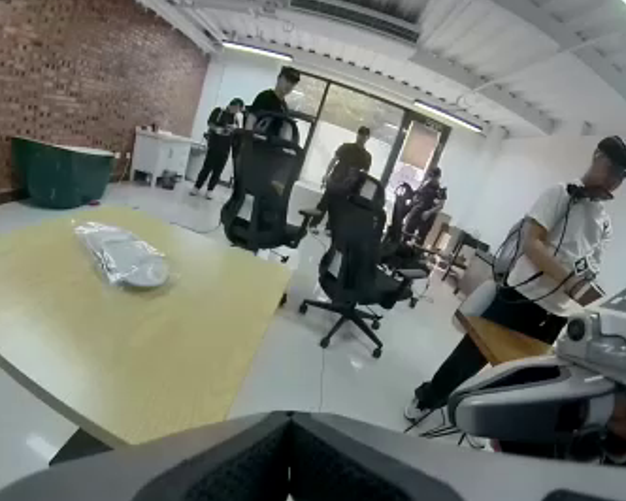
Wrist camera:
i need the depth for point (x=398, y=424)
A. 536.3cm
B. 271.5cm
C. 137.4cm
C
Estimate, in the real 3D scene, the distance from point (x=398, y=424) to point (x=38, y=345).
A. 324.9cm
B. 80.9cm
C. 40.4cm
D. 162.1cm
D
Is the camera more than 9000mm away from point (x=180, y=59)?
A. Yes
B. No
B
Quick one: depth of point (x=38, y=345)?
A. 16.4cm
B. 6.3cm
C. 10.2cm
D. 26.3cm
D
